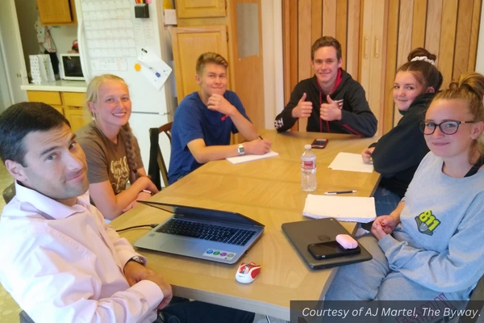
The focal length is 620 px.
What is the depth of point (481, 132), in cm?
192.3
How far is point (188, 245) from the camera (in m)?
1.89
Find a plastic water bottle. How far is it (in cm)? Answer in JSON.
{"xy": [308, 169], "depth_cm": 235.1}
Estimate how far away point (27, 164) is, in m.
1.65
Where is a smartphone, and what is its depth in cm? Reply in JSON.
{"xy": [330, 250], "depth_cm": 180.7}
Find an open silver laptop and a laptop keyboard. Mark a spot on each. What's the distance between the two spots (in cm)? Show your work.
Open silver laptop: pixel (201, 233), depth ≈ 194.5 cm
Laptop keyboard: pixel (206, 232), depth ≈ 195.0 cm
Offset in the image plane ≈ 1.8 cm
Depth offset = 195.0 - 194.5 = 0.5 cm
Distance = sqrt(offset in the image plane^2 + depth offset^2) = sqrt(1.8^2 + 0.5^2) = 1.9 cm
